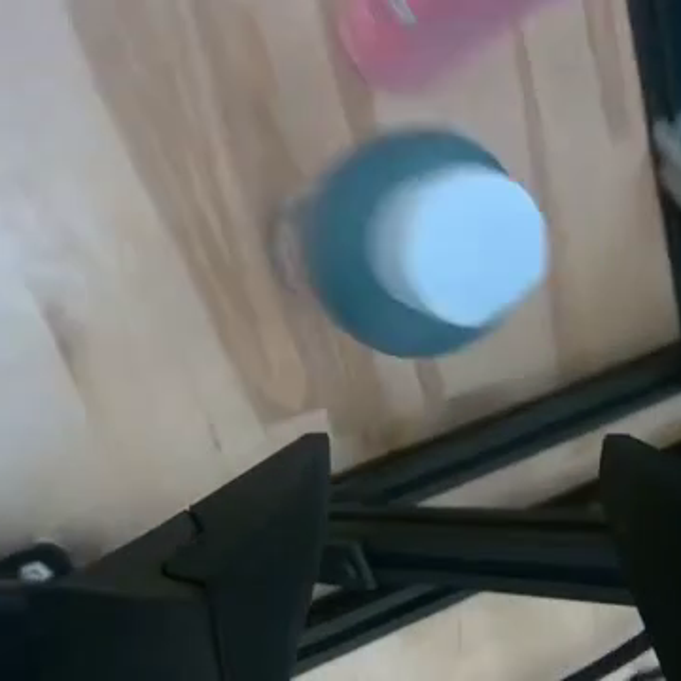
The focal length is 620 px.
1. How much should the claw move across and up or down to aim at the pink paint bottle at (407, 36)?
Left 1.7 centimeters and up 8.9 centimeters.
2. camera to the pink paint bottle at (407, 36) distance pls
Approximately 24.9 centimeters.
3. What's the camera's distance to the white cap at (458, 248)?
Approximately 10.7 centimeters.
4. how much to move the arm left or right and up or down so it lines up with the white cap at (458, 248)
Left 0.4 centimeters and up 3.5 centimeters.
